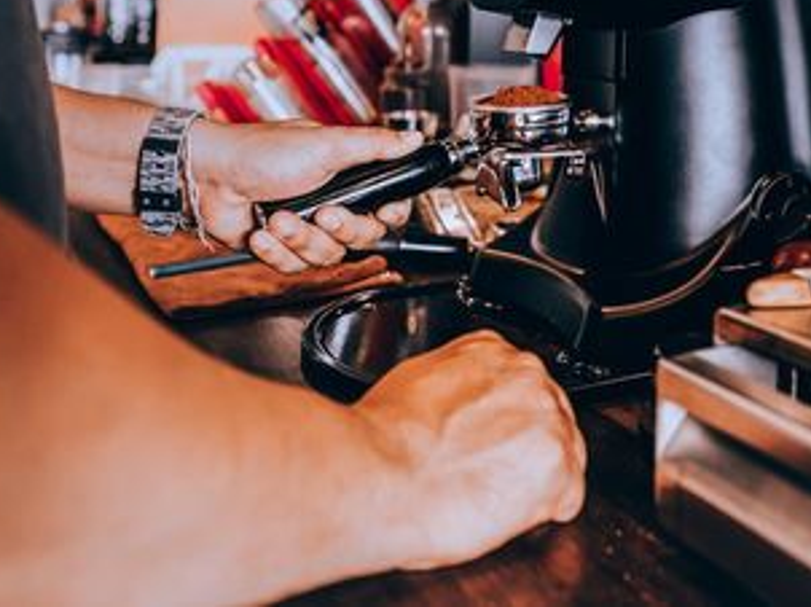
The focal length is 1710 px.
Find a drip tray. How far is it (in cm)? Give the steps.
Pixel: (433, 326)
Edge pixels: (307, 329), (651, 371)
Apparent span = √((651 - 307)² + (371 - 329)²) = 347 px
Physical span ≈ 19.6 cm
Depth = focal length · physical span / apparent span = 1710 · 19.6 / 347 = 96.6 cm
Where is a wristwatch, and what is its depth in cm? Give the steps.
Pixel: (162, 170)
Edge pixels: (154, 235), (170, 108)
Apparent span = √((170 - 154)² + (235 - 108)²) = 128 px
Physical span ≈ 8.2 cm
Depth = focal length · physical span / apparent span = 1710 · 8.2 / 128 = 109.5 cm
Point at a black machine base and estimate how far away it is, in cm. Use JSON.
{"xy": [651, 296], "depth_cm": 93.0}
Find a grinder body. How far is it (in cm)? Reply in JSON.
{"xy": [661, 79], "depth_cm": 94.8}
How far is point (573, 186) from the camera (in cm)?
100.2
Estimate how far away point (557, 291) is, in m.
0.938
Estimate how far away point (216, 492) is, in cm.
65.4
